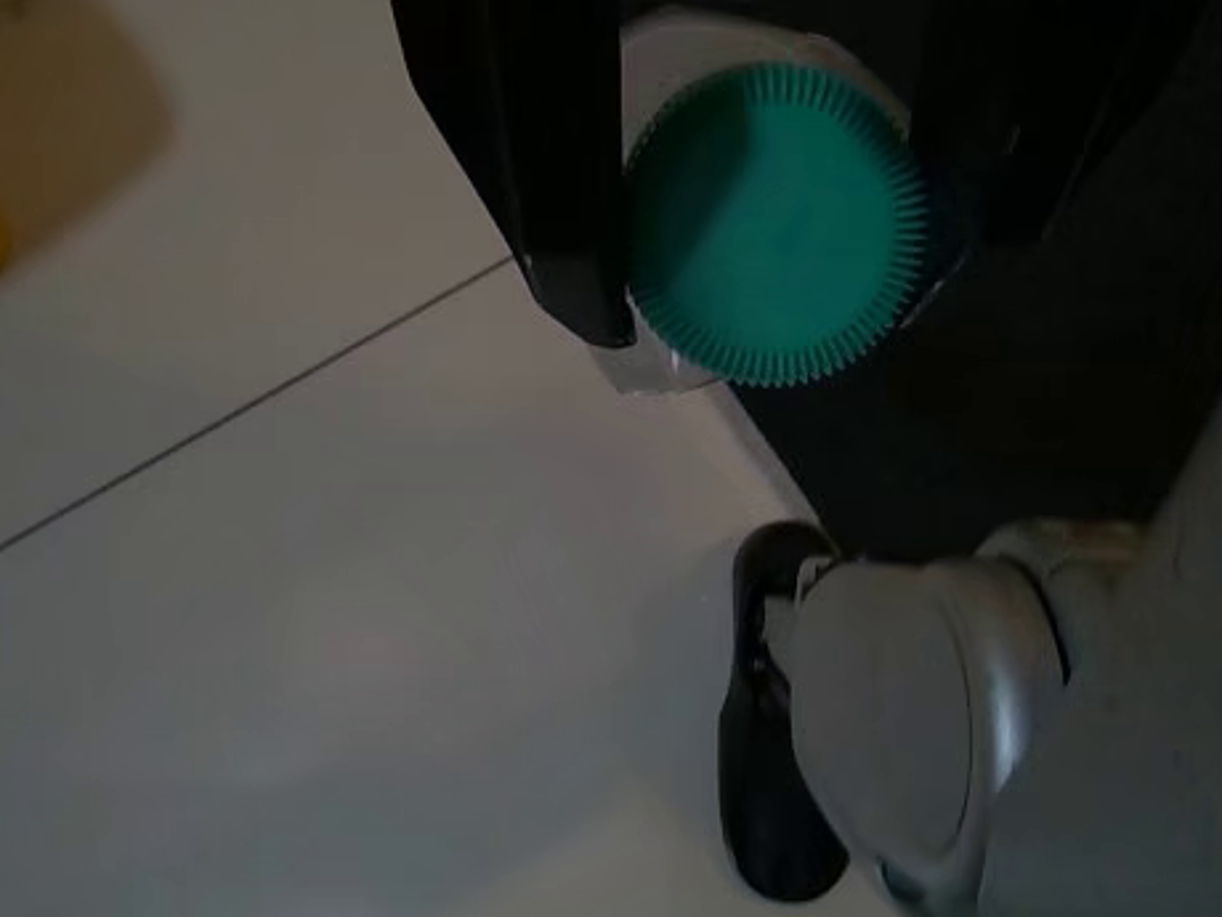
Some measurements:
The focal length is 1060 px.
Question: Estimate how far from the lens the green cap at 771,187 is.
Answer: I'd estimate 9.5 centimeters.

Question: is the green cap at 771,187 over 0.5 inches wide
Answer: Yes.

